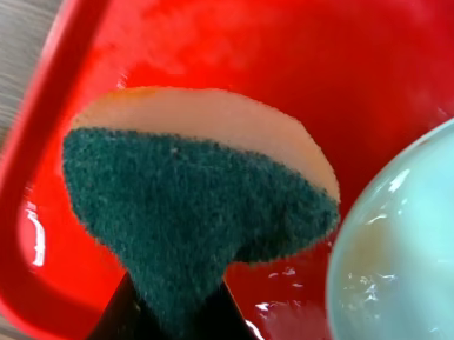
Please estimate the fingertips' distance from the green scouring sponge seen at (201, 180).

37 mm

